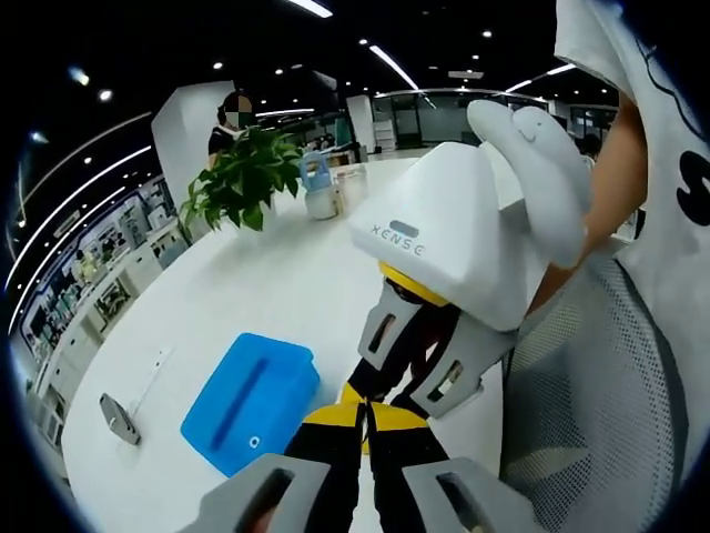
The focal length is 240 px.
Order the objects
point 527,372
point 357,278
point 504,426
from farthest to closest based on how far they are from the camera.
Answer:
point 357,278, point 527,372, point 504,426

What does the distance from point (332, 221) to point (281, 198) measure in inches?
22.83

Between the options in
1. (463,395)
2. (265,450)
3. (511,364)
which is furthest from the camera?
(511,364)

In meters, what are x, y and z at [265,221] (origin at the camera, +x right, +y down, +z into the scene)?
(-0.312, -0.200, 0.645)

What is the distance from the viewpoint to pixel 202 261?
0.66m

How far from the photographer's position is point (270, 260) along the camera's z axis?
54.5 centimetres

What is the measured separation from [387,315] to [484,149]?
10.6cm

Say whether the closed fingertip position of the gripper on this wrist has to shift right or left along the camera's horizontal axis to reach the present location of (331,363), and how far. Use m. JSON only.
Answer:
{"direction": "left", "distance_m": 0.051}

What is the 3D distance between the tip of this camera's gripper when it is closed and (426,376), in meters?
0.03

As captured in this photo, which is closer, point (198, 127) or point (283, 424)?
point (283, 424)

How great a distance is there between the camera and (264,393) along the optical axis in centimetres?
26.0

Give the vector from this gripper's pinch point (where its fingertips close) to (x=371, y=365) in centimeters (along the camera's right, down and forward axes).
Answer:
(-0.1, -0.9, 2.7)

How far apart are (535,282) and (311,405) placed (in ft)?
0.85

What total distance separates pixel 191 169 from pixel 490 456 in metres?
3.37

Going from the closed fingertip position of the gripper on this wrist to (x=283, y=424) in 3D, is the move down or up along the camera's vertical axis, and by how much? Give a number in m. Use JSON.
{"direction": "down", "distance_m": 0.080}

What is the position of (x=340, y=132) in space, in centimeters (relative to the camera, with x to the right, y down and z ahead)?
(-22.6, -125.2, 159.0)

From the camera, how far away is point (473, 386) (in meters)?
0.10

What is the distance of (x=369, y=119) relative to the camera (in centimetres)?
496.5

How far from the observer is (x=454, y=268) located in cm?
5.2

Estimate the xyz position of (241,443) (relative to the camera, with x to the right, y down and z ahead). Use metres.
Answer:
(-0.152, 0.188, 0.203)

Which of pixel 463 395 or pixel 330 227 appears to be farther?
pixel 330 227

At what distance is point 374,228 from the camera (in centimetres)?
6.6

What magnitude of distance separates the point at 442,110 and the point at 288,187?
6.04m

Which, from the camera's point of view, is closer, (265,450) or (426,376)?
(426,376)

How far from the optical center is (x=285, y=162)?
531 mm

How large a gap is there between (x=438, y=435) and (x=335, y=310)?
0.787ft

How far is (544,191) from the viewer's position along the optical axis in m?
0.04
